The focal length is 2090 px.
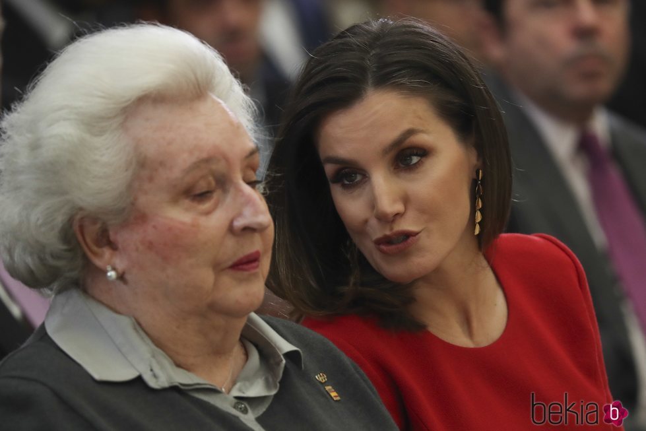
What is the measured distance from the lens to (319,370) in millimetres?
4250

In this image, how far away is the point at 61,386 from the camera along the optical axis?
135 inches

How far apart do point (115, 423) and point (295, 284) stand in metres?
1.34

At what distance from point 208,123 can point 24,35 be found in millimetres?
5535

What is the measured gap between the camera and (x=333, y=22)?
11445 mm

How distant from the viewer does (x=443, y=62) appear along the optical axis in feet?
15.0

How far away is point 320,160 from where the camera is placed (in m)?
4.71

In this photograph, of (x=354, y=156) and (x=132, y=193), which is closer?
(x=132, y=193)

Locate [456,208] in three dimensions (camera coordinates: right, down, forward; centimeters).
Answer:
(29, -2, 454)

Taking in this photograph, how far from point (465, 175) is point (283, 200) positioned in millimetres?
471

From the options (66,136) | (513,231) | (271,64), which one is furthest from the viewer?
(271,64)

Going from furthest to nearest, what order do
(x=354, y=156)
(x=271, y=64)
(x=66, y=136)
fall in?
(x=271, y=64) > (x=354, y=156) > (x=66, y=136)

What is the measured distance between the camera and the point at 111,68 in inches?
146

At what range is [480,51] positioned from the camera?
9.62 meters

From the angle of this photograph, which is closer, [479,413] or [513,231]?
[479,413]

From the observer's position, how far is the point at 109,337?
144 inches

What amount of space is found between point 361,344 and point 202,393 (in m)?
0.89

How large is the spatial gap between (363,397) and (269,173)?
77 centimetres

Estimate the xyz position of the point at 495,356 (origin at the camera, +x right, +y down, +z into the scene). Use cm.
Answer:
(39, 32, 471)

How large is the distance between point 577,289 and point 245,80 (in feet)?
12.4

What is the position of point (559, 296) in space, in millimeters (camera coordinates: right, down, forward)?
(578, 196, 5105)

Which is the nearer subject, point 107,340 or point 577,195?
point 107,340

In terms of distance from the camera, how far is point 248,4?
887cm
